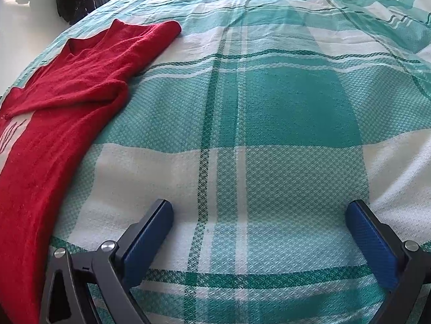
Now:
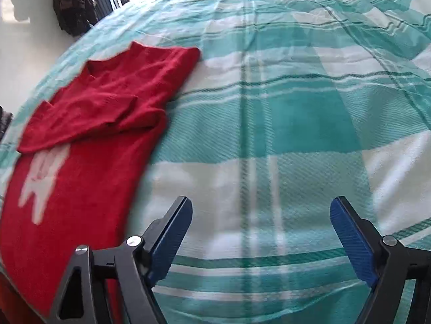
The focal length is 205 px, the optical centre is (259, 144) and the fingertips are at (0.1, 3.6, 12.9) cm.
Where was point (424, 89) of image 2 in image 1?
out of view
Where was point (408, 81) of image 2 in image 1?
[416, 68]
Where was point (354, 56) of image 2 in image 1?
[354, 39]
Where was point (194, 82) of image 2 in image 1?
[166, 56]
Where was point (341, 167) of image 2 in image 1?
[332, 167]
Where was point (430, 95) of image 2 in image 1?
out of view
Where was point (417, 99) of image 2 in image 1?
[428, 87]
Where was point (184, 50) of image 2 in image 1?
[161, 24]
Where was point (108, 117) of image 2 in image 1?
[70, 89]
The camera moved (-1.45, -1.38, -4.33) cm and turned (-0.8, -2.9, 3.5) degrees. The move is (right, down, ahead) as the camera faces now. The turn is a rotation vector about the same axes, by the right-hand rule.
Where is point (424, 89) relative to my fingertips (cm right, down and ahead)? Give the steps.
Match in image 1: out of view, so can't triangulate
Depth ≈ 17.9 cm
Right of the camera ≈ 19.8 cm
Down from the camera ≈ -6.6 cm
Offset = (right, down, depth) - fingertips = (19.8, -6.6, 17.9) - (0.1, 3.6, 12.9) = (19.7, -10.2, 5.0) cm
Between the fingers? no
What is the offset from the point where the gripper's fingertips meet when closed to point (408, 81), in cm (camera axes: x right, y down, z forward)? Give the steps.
Match in image 1: (416, 68)
Lens distortion: too large to triangulate
Depth ≈ 18.9 cm
Right of the camera ≈ 17.9 cm
Down from the camera ≈ -7.5 cm
Offset = (right, down, depth) - fingertips = (17.9, -7.5, 18.9) - (0.1, 3.6, 12.9) = (17.8, -11.1, 6.0) cm
Between the fingers? no
